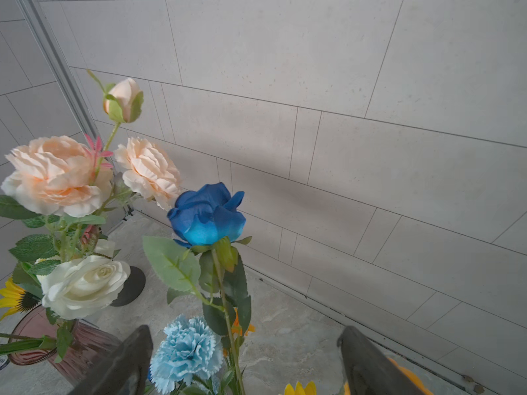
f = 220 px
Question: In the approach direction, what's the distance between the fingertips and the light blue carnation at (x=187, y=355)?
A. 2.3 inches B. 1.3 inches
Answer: A

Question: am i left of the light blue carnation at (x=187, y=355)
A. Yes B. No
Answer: B

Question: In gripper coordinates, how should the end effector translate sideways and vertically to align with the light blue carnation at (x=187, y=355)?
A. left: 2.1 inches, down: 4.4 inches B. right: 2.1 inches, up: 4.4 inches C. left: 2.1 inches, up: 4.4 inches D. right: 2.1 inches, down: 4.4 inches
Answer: A

